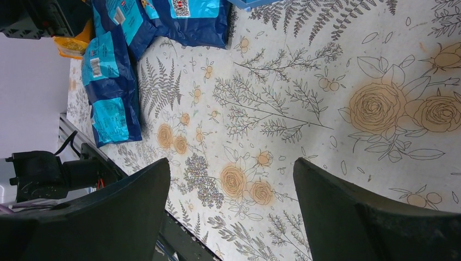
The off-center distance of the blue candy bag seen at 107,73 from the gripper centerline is 21 cm left.
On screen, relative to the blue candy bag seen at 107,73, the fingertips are lower.
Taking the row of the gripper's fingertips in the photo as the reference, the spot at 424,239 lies below it.
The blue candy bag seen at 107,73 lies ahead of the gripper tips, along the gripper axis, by 25 cm.
